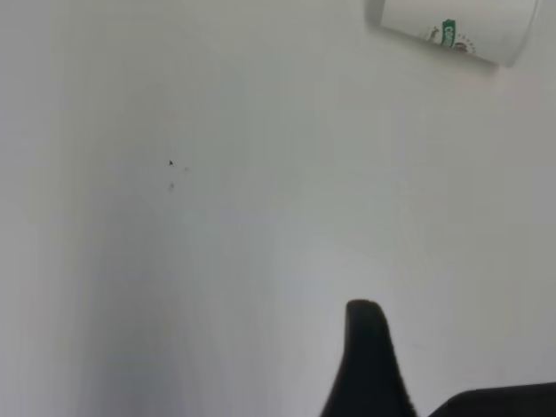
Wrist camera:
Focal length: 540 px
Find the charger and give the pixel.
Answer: This photo doesn't show any charger.
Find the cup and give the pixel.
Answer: (455, 23)
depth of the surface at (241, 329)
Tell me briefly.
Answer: Estimated at 0.459 metres.
